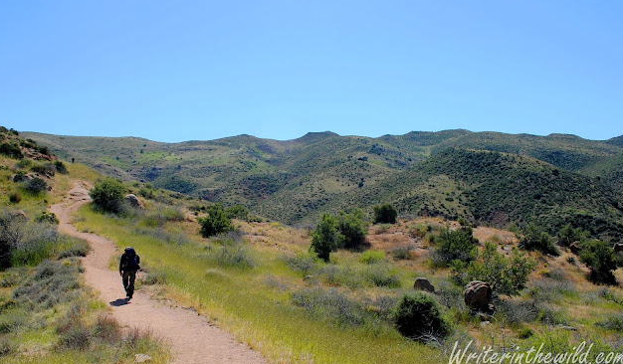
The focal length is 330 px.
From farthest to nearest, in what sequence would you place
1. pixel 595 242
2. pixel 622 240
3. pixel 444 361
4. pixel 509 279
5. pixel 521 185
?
pixel 521 185
pixel 622 240
pixel 595 242
pixel 509 279
pixel 444 361

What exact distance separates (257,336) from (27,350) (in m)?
4.77

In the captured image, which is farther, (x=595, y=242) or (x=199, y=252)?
(x=595, y=242)

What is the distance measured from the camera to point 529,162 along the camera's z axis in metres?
69.5

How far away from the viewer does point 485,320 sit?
525 inches

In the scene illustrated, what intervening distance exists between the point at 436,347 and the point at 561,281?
18.8 meters

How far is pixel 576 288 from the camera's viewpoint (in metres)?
21.8

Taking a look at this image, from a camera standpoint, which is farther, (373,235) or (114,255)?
(373,235)

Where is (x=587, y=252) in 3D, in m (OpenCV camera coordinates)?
(21.56, 5.49, 25.93)

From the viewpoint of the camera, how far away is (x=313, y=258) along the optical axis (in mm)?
24453

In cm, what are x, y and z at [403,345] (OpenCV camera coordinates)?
(280, 500, 1009)

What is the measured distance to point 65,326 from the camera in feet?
25.4

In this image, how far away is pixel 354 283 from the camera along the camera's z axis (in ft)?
59.4

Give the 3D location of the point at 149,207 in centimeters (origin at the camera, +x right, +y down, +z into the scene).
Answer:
(-1551, 245, 3155)

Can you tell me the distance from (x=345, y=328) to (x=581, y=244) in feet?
96.2

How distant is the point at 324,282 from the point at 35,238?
555 inches

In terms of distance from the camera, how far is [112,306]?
950cm

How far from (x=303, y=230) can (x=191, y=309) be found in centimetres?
2716

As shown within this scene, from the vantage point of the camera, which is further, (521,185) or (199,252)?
(521,185)

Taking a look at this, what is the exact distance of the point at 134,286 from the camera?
11.8 metres

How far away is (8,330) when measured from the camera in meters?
8.25

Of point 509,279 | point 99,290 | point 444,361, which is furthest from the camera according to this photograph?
point 509,279

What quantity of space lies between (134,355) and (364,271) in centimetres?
1583
